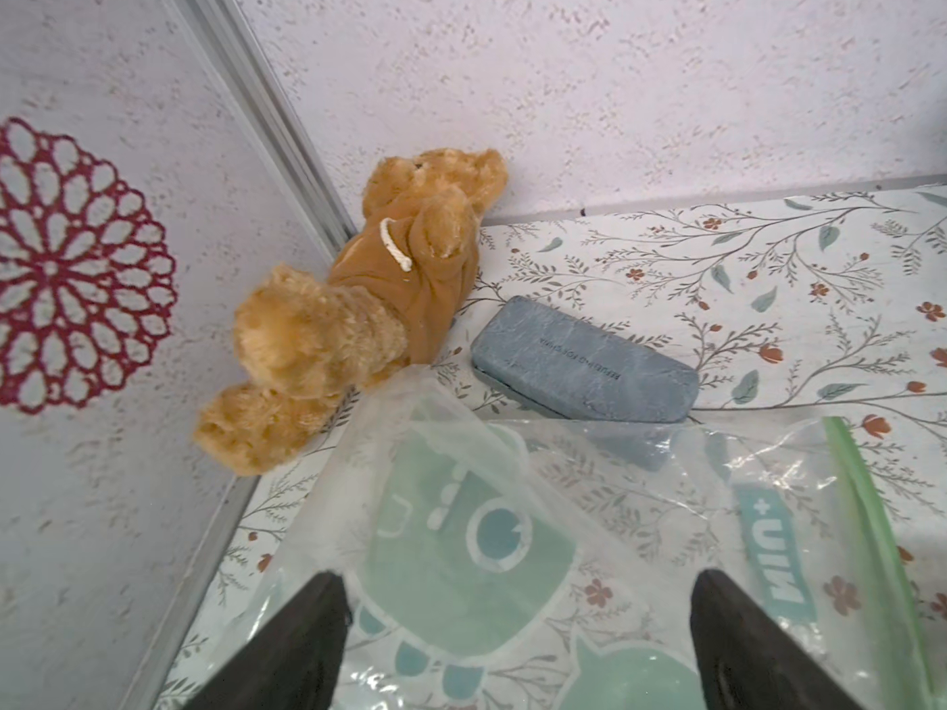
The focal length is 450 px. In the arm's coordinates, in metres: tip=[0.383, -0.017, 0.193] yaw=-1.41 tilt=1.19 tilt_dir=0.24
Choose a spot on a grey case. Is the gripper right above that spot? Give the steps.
Grey case: at (568, 367)
Where the gripper would land: (601, 689)
Error right in the picture ~ -0.004 m
Error up in the picture ~ 0.172 m
Picture right, in the arm's axes = (cos(yaw), sin(yaw)) = (cos(-1.41), sin(-1.41)) = (0.160, -0.987)
Picture up, in the arm's axes = (-sin(yaw), cos(yaw)) = (0.987, 0.160)
Move = error right * picture right + error up * picture up = -0.004 * (0.160, -0.987) + 0.172 * (0.987, 0.160) = (0.169, 0.031) m
New position = tip + move = (0.383, -0.017) + (0.169, 0.031) = (0.552, 0.014) m
Length of the move = sqrt(0.169**2 + 0.031**2) = 0.172 m
Lined up (within 0.02 m)? 0.172 >= 0.02, so no
